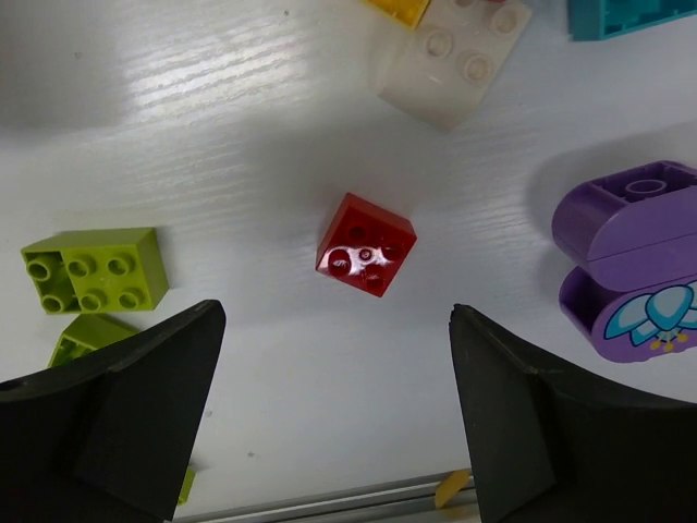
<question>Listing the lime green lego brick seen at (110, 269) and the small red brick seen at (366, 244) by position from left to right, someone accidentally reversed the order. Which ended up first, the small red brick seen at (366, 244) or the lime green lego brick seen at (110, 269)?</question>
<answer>the small red brick</answer>
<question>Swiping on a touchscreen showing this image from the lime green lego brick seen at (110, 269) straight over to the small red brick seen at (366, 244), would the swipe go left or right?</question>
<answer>right</answer>
